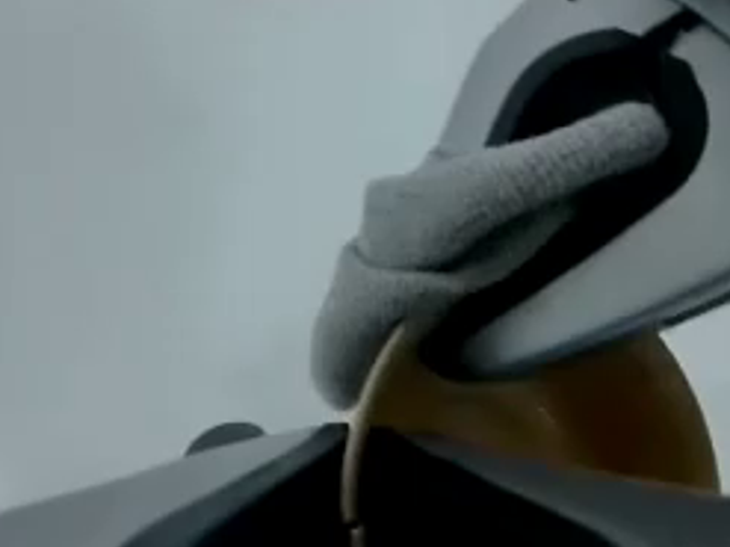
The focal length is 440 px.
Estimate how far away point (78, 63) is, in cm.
21.9
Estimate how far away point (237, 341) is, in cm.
27.2
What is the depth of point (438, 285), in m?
0.09
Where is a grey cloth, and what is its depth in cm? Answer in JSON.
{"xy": [453, 223], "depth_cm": 8.6}
